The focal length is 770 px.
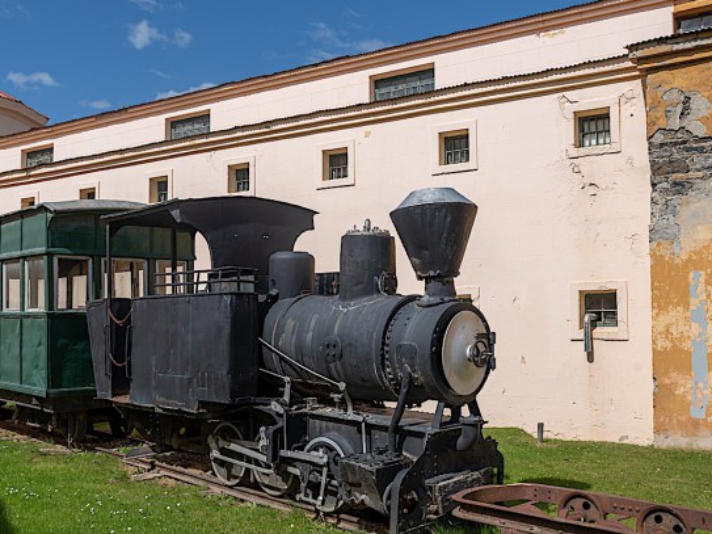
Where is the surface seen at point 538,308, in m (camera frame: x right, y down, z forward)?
(3.21, 0.75, 13.71)

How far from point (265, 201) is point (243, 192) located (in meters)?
8.25

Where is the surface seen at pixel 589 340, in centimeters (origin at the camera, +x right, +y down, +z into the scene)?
(393, 125, 1314)

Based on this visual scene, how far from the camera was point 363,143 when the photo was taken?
15687mm

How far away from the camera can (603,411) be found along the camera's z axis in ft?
42.8

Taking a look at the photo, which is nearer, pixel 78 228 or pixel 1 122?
pixel 78 228

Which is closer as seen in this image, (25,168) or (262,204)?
(262,204)

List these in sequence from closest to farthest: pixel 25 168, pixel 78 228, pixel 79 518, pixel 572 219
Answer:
pixel 79 518
pixel 78 228
pixel 572 219
pixel 25 168

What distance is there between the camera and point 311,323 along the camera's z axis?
323 inches

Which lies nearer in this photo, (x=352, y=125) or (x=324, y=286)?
(x=324, y=286)

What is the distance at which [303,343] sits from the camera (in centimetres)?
818

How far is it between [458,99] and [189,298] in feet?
25.4

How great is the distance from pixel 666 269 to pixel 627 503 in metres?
6.93

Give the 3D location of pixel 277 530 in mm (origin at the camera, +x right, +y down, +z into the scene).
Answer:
(-742, 2486, 7111)

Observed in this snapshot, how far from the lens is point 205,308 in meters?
8.71

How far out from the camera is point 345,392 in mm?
7838

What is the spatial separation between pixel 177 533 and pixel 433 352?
2.91 m

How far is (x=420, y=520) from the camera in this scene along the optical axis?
689cm

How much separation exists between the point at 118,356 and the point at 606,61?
9.30 meters

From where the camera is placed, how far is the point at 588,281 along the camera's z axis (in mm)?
13288

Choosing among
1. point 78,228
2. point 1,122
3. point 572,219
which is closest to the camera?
point 78,228

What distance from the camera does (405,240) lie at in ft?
24.9

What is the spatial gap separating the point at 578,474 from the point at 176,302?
5.61 metres
